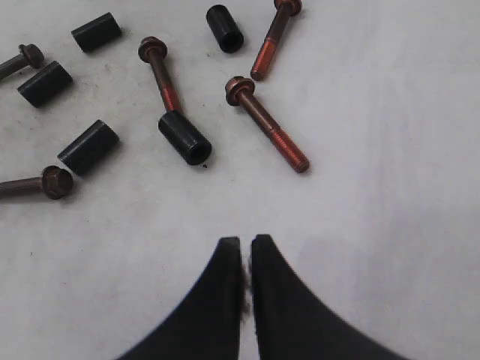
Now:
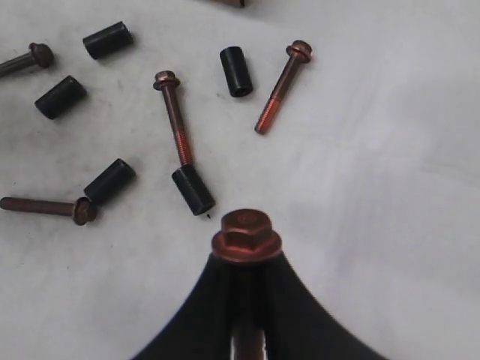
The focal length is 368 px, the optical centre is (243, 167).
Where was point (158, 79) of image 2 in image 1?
[142, 43]
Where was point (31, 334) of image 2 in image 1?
out of view
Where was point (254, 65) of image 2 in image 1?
[244, 26]
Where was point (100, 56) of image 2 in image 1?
[89, 50]
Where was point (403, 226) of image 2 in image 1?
[454, 132]
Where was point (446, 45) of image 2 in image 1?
out of view
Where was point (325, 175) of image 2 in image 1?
[340, 101]
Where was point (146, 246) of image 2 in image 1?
[130, 213]
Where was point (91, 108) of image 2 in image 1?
[76, 92]
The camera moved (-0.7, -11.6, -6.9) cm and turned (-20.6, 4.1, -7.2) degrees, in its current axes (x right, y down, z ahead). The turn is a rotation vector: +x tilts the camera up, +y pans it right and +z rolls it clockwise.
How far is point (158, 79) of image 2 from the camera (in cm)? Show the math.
Match in image 1: (142, 43)
Lens distortion: small
With the camera's turn undone = (142, 43) rotated by (20.6, -4.1, 7.2) degrees = (116, -157)
Disparity in y = -157 − 79 = -236 px
Pixels from centre = -157 − 167 = -324 px
Depth = (focal length × move down − pixels from centre × move ahead) ÷ disparity = (368 × (-11.6) − (-324) × (-6.9)) ÷ (-236) = (-4268.8 − 2235.6) ÷ (-236) = -6504.4 ÷ (-236) = 27.6 cm
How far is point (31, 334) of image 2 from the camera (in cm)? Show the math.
Match in image 1: out of view, so can't triangulate
Depth by eye ≈ 26.6 cm
